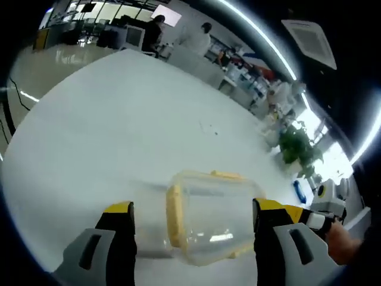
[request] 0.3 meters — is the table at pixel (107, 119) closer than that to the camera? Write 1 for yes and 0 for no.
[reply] 1
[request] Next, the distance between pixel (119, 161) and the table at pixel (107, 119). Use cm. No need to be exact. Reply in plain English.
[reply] Going straight from pixel (119, 161) to the table at pixel (107, 119) covers 10 centimeters.
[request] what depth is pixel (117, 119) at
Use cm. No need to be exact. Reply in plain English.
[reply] The distance from the camera to pixel (117, 119) is 21 centimeters.
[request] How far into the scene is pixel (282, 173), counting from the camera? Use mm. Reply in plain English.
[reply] Pixel (282, 173) is at a depth of 569 millimeters.
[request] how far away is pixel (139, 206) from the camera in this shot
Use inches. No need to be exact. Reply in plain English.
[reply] Pixel (139, 206) sits 6 inches from the camera.
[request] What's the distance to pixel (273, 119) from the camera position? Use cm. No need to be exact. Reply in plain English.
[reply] Along the camera's viewing axis, pixel (273, 119) is 80 centimeters out.
